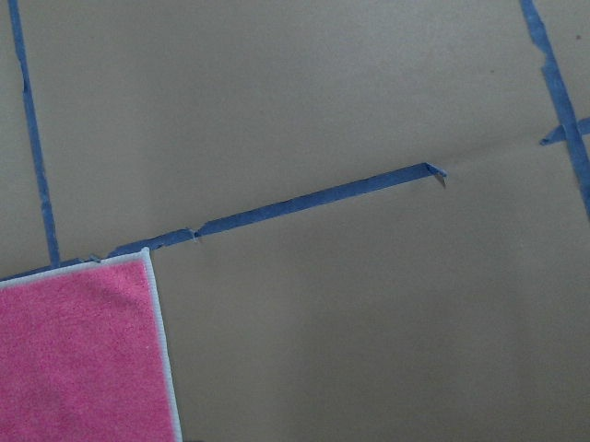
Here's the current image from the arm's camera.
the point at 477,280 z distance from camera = 28.1cm
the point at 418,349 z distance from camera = 28.7cm
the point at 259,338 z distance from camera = 31.4cm
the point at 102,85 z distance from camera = 36.1cm
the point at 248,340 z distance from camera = 31.6cm
